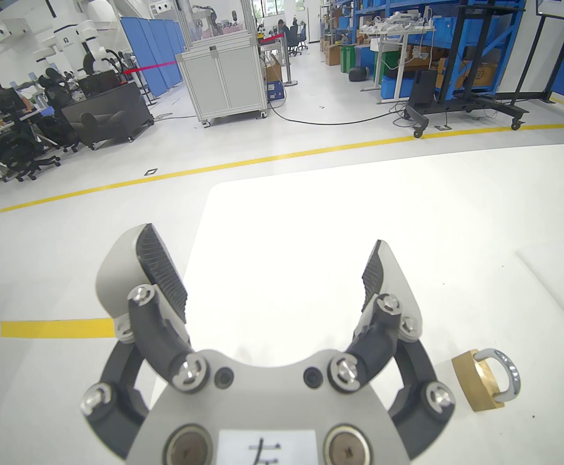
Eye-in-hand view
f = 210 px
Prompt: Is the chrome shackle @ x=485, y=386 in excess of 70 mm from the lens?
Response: Yes

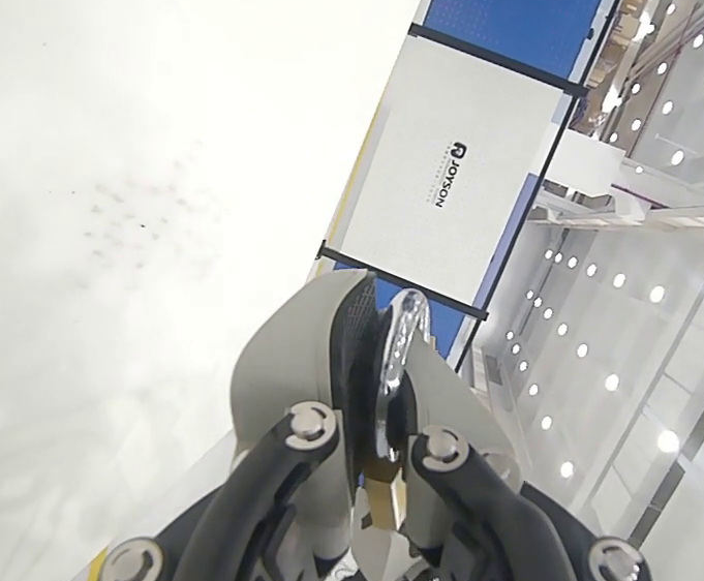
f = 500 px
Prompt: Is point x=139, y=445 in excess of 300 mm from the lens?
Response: Yes

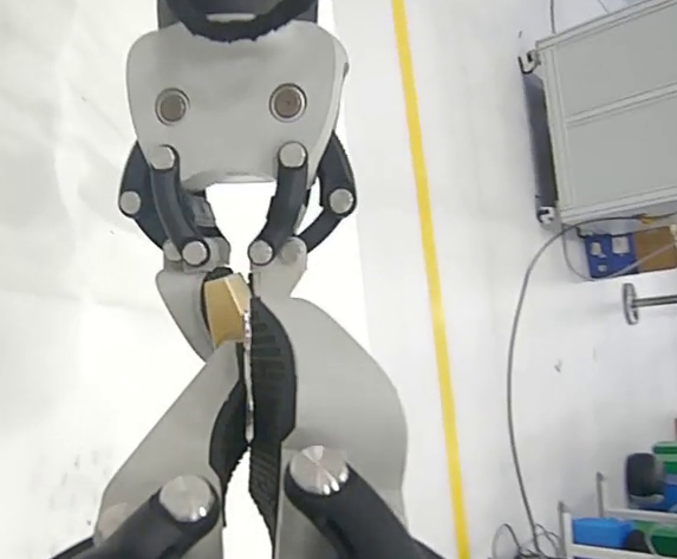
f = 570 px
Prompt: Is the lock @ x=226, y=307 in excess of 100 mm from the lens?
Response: Yes

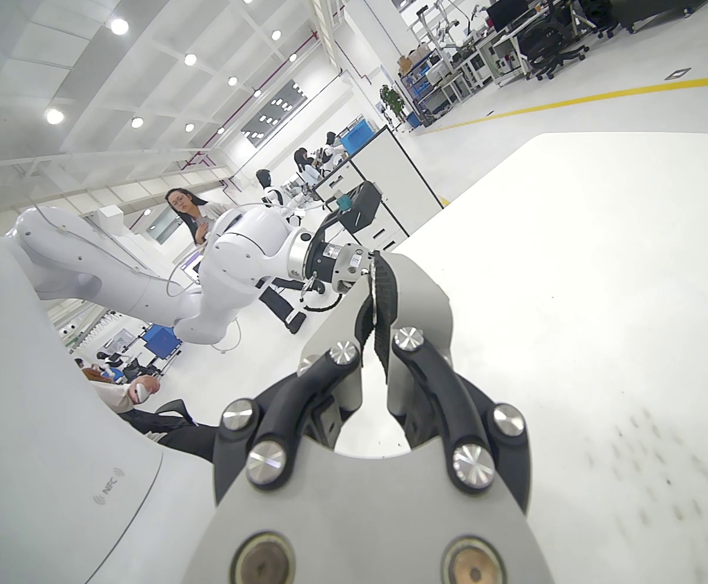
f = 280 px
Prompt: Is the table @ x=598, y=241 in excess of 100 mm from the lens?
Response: Yes

